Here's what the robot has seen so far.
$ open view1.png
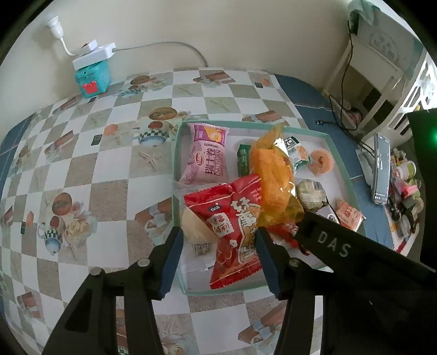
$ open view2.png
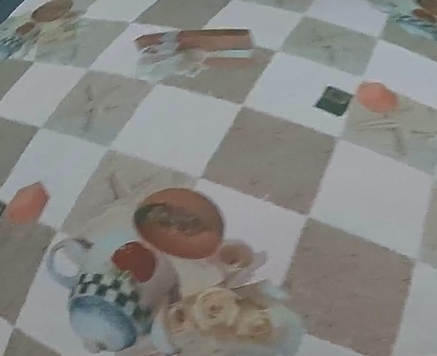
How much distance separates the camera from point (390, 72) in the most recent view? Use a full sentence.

Point (390, 72) in the most recent view has a depth from the camera of 26.6 cm.

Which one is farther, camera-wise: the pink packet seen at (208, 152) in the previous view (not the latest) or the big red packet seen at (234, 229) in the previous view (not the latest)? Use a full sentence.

Of the pink packet seen at (208, 152) in the previous view (not the latest) and the big red packet seen at (234, 229) in the previous view (not the latest), the one with the larger depth is the pink packet.

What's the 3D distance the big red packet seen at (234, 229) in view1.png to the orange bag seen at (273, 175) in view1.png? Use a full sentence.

The direct distance between the big red packet seen at (234, 229) in view1.png and the orange bag seen at (273, 175) in view1.png works out to 7.0 cm.

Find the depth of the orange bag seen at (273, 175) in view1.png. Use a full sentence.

The depth of the orange bag seen at (273, 175) in view1.png is 15.6 cm.

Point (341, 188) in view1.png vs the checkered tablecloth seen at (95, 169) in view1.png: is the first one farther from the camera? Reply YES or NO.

YES

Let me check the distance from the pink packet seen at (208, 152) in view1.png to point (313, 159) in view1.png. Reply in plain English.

Straight-line distance, the pink packet seen at (208, 152) in view1.png to point (313, 159) in view1.png: 18.1 cm.

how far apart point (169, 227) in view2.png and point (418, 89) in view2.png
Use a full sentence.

The direct distance between point (169, 227) in view2.png and point (418, 89) in view2.png works out to 20.5 cm.

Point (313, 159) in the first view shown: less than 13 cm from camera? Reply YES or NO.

NO

